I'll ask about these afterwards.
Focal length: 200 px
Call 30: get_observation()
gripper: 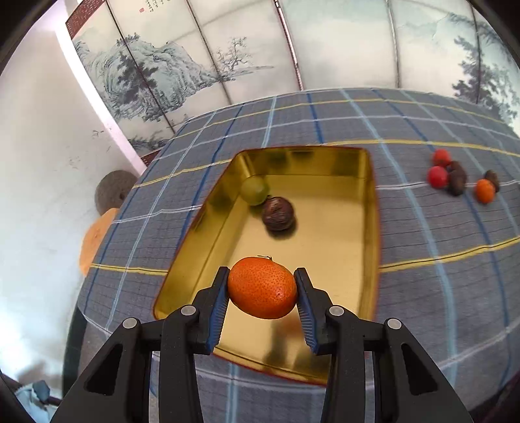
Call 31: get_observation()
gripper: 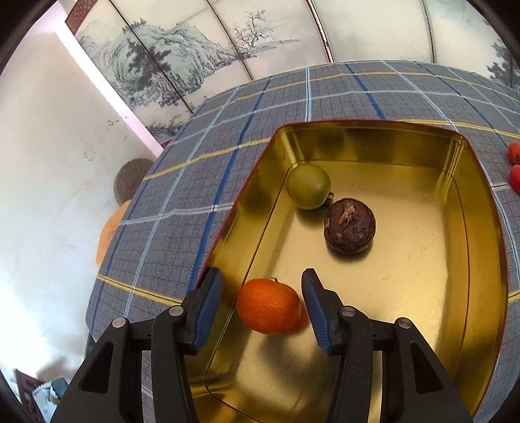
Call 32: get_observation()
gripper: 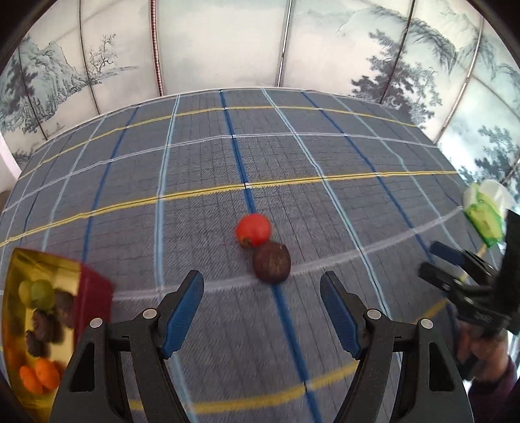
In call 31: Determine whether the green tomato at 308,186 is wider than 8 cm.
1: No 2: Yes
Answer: 1
